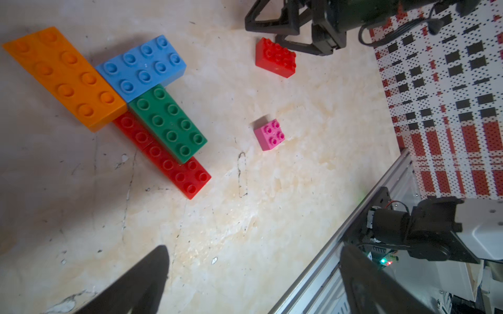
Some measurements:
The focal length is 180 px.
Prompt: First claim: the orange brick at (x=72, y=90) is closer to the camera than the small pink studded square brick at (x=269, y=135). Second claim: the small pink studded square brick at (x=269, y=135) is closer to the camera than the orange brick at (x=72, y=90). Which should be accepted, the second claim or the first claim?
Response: the first claim

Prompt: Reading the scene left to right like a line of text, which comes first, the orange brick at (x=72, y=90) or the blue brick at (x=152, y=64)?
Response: the orange brick

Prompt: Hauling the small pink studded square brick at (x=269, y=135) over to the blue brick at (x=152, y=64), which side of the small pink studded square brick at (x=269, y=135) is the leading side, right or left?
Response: left

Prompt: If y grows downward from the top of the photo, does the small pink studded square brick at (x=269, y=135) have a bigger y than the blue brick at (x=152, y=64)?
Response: yes

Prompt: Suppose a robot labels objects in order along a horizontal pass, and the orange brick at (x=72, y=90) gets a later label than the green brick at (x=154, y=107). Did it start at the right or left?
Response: right

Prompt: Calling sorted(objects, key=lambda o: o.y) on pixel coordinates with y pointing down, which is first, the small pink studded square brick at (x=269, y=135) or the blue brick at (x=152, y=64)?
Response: the blue brick

